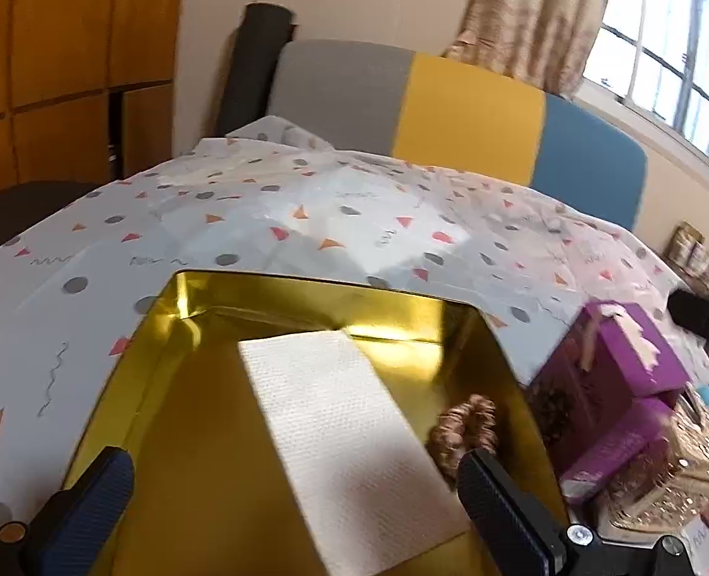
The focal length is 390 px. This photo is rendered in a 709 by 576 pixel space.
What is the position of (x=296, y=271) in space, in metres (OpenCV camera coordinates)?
(-0.062, -0.018, 0.418)

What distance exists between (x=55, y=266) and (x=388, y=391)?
15.76 inches

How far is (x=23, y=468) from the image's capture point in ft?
0.533

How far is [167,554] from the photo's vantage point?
155 millimetres

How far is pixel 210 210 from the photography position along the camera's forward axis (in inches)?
19.78

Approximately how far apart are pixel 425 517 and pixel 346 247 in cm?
33.3

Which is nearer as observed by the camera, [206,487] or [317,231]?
[206,487]

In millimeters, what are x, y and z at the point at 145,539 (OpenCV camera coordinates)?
(-112, 138, 158)

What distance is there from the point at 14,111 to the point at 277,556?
41.25 inches

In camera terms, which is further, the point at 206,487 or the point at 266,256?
the point at 266,256

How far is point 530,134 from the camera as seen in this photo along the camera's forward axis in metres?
0.916

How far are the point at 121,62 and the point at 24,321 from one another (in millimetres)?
1064

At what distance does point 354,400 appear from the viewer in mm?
275

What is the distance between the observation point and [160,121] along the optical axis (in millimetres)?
1229

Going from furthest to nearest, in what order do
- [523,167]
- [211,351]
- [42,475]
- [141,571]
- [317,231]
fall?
1. [523,167]
2. [317,231]
3. [211,351]
4. [42,475]
5. [141,571]

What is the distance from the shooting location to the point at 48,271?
350mm

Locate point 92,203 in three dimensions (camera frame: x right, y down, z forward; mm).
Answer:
(-423, -155, 526)

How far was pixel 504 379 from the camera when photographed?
0.283 metres

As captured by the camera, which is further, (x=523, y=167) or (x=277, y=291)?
(x=523, y=167)

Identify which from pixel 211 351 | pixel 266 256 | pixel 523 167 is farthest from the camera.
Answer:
pixel 523 167

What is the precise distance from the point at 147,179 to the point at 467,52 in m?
1.002

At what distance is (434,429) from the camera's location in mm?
275

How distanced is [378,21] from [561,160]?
2.309ft
